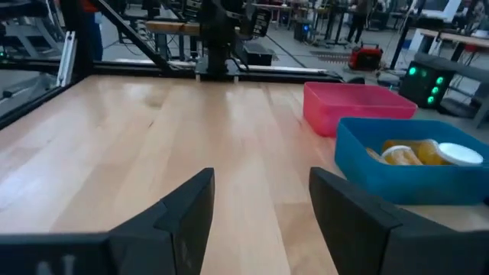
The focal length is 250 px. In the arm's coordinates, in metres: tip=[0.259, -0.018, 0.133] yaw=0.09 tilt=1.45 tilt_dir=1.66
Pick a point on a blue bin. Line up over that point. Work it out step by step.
Blue bin: pixel (420, 184)
Spot straight below the gripper: below the image
Offset right in the image ≈ 0.206 m
Offset up in the image ≈ 0.149 m
Image right, in the arm's axes = (cos(yaw), sin(yaw)) = (cos(0.09), sin(0.09)) = (0.996, 0.090)
Image up, in the arm's axes = (-sin(yaw), cos(yaw)) = (-0.090, 0.996)
Move = offset right × image right + offset up × image up = 0.206 × (0.996, 0.090) + 0.149 × (-0.090, 0.996) = (0.192, 0.167) m
Target = tip + move = (0.259, -0.018) + (0.192, 0.167) = (0.451, 0.149) m
Length of the move = √(0.192² + 0.167²) = 0.254 m
Lined up before moving (within 0.02 m)? 0.254 ≥ 0.02, so no
